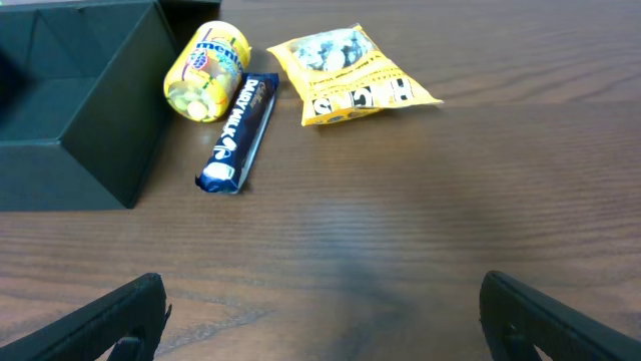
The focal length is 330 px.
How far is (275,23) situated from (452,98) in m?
0.24

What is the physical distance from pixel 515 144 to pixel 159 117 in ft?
1.02

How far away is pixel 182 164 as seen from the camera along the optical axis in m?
0.28

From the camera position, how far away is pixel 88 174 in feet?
0.71

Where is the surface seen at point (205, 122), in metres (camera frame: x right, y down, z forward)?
(-0.107, -0.054, 0.311)

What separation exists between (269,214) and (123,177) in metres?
0.12

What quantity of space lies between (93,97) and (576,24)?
0.49 meters

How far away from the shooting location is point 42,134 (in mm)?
315

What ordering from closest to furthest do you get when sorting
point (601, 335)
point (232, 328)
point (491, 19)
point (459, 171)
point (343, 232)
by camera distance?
point (601, 335)
point (232, 328)
point (343, 232)
point (459, 171)
point (491, 19)

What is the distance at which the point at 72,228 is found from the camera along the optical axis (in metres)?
0.25

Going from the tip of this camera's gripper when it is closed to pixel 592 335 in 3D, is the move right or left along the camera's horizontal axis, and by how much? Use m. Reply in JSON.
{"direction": "right", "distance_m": 0.051}

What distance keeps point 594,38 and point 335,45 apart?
28.4cm

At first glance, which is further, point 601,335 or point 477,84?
point 477,84

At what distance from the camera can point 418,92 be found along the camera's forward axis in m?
0.28

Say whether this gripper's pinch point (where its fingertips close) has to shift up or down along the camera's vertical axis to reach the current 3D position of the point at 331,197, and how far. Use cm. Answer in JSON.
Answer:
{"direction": "up", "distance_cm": 2.1}

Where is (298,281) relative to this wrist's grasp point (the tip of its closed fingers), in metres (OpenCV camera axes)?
(-0.012, 0.032, 0.118)

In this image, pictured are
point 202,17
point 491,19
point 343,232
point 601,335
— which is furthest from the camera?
point 202,17

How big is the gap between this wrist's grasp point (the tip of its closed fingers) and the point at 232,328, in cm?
12.8

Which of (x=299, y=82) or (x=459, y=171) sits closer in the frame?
(x=459, y=171)

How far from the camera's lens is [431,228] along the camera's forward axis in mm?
228

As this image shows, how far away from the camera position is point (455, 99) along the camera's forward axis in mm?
306

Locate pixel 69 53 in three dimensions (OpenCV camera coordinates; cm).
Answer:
(-26.3, -13.3, 34.1)

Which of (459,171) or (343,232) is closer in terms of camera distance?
(343,232)

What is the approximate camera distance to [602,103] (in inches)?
11.39

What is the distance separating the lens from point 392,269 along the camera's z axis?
0.21 m

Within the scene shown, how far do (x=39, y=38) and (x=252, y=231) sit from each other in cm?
31.1

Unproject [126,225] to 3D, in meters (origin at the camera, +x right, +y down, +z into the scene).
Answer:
(-0.146, 0.035, 0.248)
